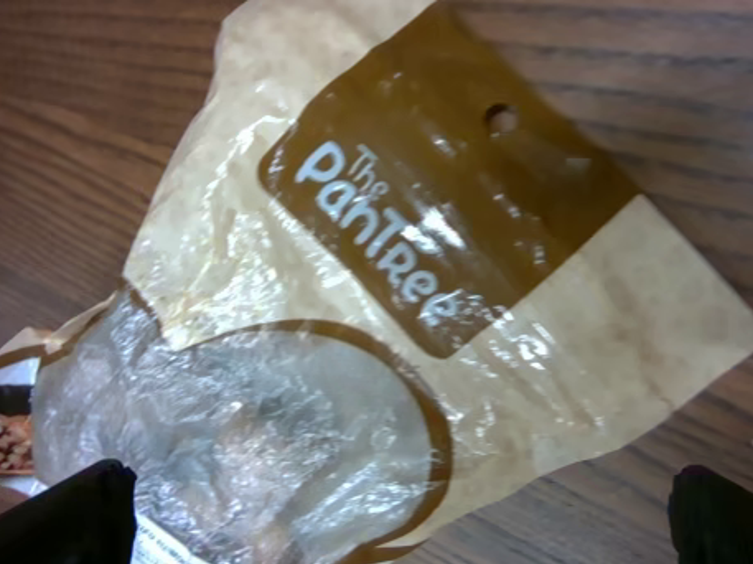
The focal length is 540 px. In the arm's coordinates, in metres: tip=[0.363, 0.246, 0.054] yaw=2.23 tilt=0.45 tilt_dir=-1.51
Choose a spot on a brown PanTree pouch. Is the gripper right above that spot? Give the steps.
Brown PanTree pouch: pixel (417, 314)
Spot straight below the gripper: (485, 395)
Gap right in the picture ≈ -0.017 m
Gap up in the picture ≈ 0.022 m
Picture right, in the arm's axes = (cos(yaw), sin(yaw)) = (cos(2.23), sin(2.23)) = (-0.612, 0.790)
Picture up, in the arm's axes = (-sin(yaw), cos(yaw)) = (-0.790, -0.612)
Move = gap right * picture right + gap up * picture up = -0.017 * (-0.612, 0.790) + 0.022 * (-0.790, -0.612) = (-0.007, -0.027) m
New position = tip + move = (0.363, 0.246) + (-0.007, -0.027) = (0.356, 0.219) m
Length of the move = sqrt((-0.007)^2 + (-0.027)^2) = 0.028 m
Lined up (within 0.02 m)? 0.028 >= 0.02, so no
